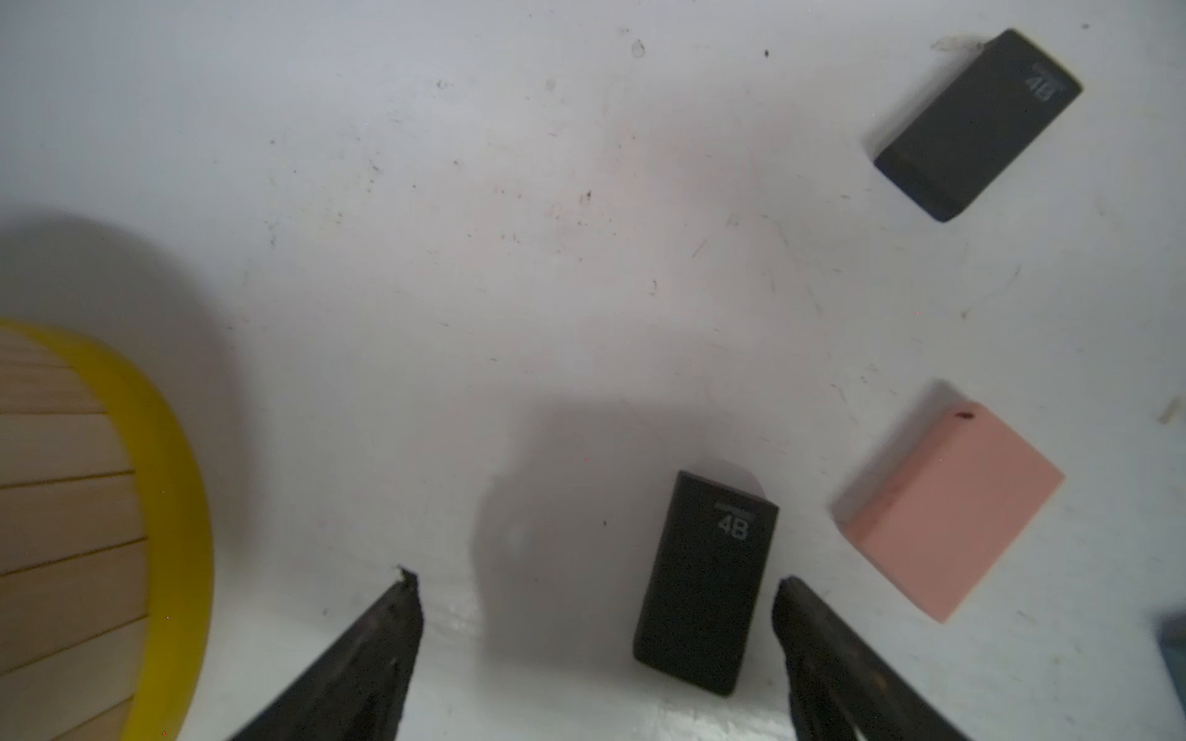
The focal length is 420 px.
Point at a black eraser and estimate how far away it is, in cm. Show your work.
Location: (1015, 88)
Endpoints: (943, 91), (1013, 159)
Apparent span = sqrt((1013 - 943)**2 + (159 - 91)**2) = 98 px
Actual span ~ 2.4 cm
Distance from the camera = focal length * actual span / apparent span = 420 * 2.4 / 98 = 10.3 cm
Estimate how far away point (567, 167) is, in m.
0.129
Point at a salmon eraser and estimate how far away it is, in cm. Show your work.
Location: (936, 526)
Endpoints: (888, 578), (1018, 435)
Apparent span = sqrt((1018 - 888)**2 + (578 - 435)**2) = 193 px
Actual span ~ 4.5 cm
Distance from the camera = focal length * actual span / apparent span = 420 * 4.5 / 193 = 9.8 cm
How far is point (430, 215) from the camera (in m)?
0.131
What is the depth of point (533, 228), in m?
0.127
